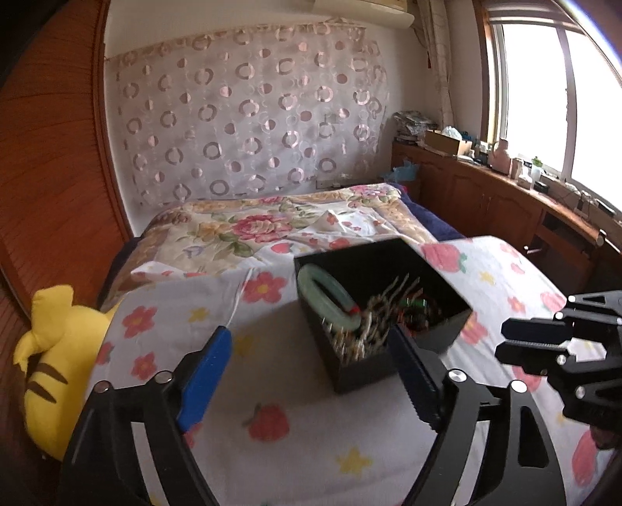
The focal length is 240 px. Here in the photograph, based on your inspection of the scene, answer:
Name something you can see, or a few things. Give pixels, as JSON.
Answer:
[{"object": "yellow plush toy", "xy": [51, 350]}]

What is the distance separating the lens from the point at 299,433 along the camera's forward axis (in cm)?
14.9

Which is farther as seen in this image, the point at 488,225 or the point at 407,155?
the point at 407,155

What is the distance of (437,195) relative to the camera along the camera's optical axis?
1.600 m

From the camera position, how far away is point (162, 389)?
5.8cm

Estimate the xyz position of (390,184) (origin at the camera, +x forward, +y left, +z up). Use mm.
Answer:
(1348, -489, 491)

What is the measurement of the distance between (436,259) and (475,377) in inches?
7.71

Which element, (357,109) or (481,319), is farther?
(357,109)

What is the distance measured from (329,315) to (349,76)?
210.4 centimetres

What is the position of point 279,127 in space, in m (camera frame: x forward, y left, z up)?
(1.678, 0.252, 1.092)

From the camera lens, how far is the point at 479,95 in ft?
3.894

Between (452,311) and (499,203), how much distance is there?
1.382m

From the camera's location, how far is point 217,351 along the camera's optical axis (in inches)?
3.47

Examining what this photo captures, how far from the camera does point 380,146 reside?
193.7cm

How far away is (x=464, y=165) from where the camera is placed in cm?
126.1

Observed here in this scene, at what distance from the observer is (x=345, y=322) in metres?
0.183

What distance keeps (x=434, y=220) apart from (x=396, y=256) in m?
0.944

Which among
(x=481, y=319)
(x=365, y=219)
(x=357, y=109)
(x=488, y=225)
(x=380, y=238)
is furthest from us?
(x=357, y=109)
